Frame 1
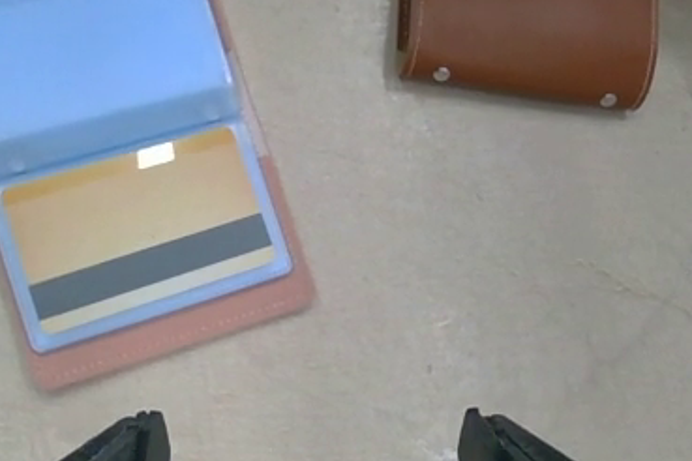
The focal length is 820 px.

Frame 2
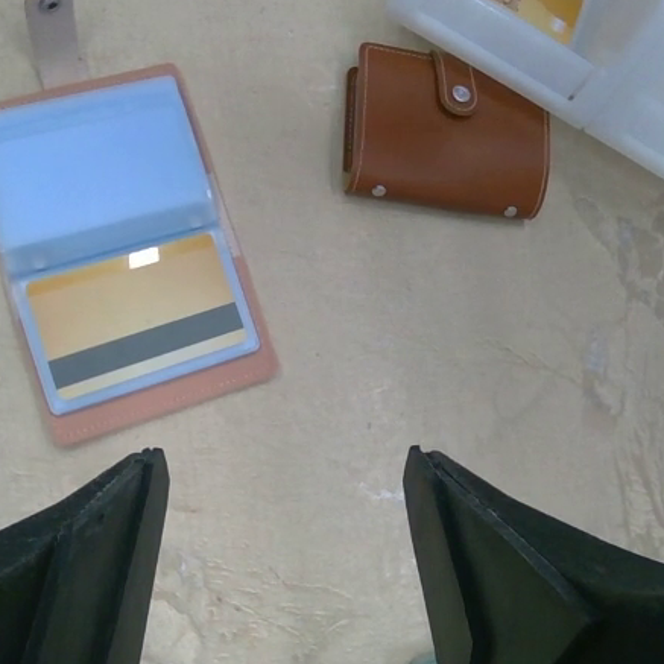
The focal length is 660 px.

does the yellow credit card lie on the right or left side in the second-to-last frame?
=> left
